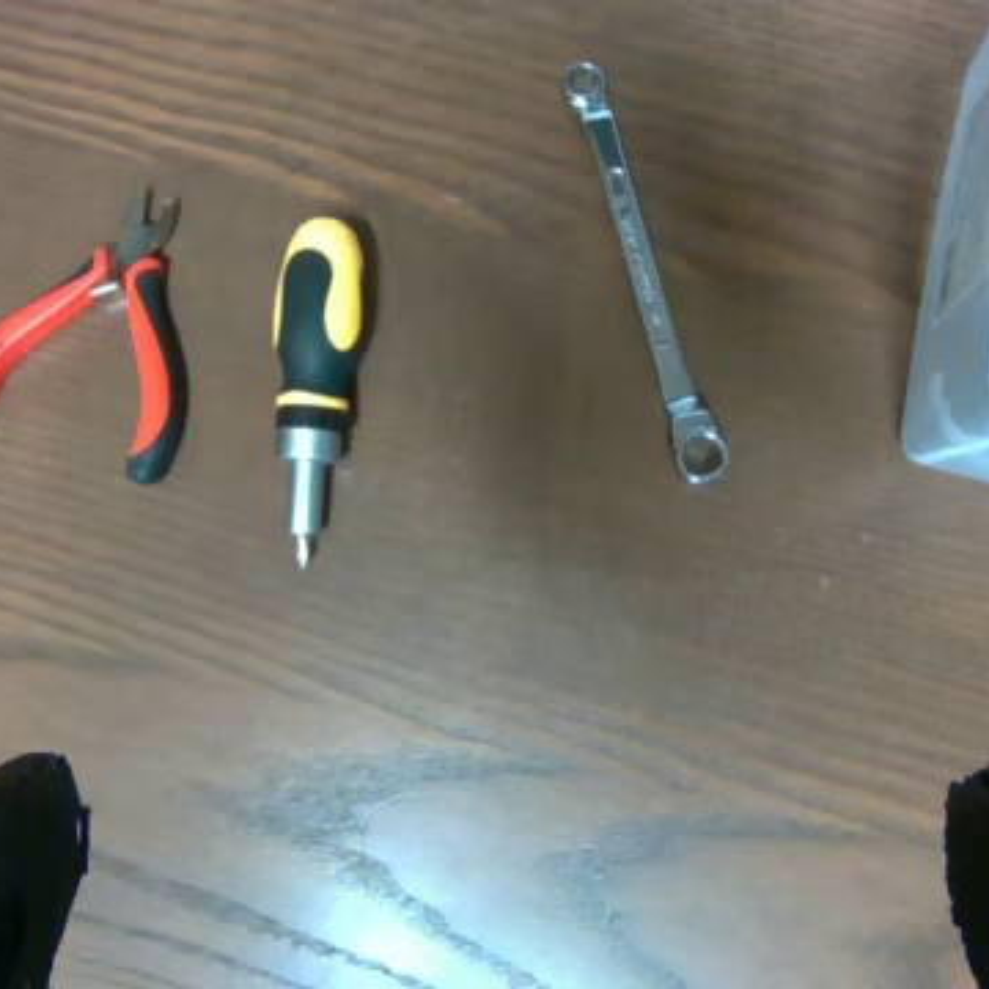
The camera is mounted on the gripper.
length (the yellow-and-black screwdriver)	10.9 cm
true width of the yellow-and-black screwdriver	2.4 cm
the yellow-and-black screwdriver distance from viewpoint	30.1 cm
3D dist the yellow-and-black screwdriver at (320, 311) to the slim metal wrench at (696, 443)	13.8 cm
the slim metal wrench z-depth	31.6 cm
